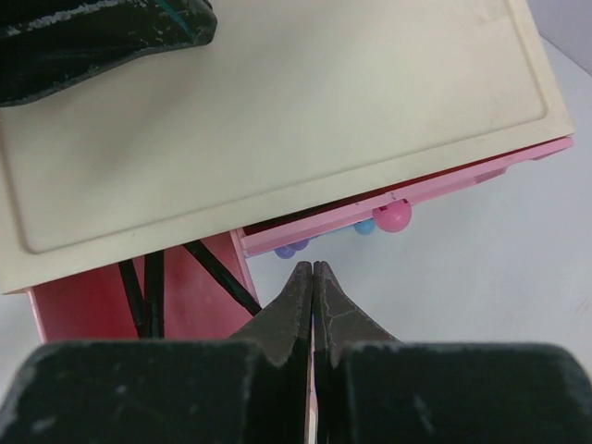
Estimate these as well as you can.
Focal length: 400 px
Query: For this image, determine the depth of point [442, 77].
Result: 16.5 cm
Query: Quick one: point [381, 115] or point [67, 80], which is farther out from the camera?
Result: point [381, 115]
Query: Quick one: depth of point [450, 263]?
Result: 40.1 cm
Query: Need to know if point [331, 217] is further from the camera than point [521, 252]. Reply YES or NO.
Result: NO
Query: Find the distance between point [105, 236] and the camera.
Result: 13.9 cm
